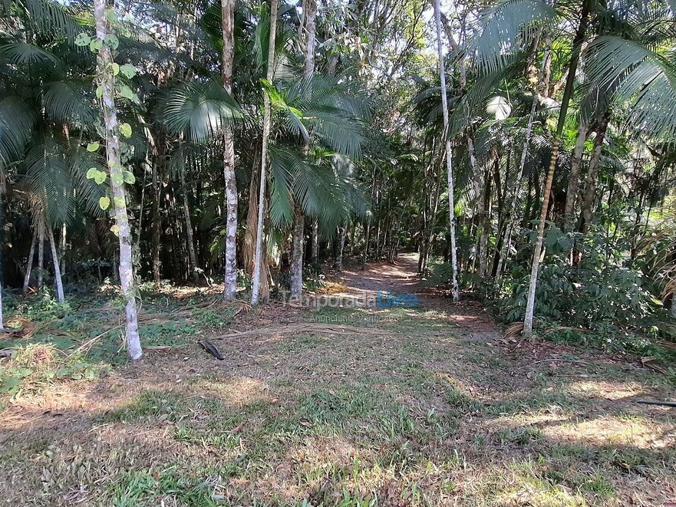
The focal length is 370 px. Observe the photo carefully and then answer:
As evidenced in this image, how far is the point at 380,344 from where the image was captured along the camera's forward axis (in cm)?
505

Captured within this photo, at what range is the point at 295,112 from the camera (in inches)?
214

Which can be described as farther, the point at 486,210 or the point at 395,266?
the point at 395,266

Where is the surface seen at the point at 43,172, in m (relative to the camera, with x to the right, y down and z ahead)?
(-4.43, -1.21, 5.84)

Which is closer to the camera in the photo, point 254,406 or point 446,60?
point 254,406

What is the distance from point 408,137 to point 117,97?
11.3 meters

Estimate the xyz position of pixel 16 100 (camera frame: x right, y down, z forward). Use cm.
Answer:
(-448, -213, 545)

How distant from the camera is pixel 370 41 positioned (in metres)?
8.03

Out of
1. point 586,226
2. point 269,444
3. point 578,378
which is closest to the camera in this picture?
point 269,444

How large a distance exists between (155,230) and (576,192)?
29.0ft

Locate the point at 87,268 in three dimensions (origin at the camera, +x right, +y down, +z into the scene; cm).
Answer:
(-577, 35, 888)

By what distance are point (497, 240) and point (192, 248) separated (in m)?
7.53

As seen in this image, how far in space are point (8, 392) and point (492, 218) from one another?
35.3 feet

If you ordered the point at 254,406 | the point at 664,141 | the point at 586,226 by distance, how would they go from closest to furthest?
the point at 254,406, the point at 664,141, the point at 586,226

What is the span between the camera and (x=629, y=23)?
4.34 metres

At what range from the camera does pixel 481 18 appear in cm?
432

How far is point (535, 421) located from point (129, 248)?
410cm

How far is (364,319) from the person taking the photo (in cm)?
660

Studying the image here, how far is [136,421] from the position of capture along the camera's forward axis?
9.57 feet

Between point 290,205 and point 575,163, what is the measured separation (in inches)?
184

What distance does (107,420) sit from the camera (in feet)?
9.60

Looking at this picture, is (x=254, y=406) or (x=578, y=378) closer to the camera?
(x=254, y=406)

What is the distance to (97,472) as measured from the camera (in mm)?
2308
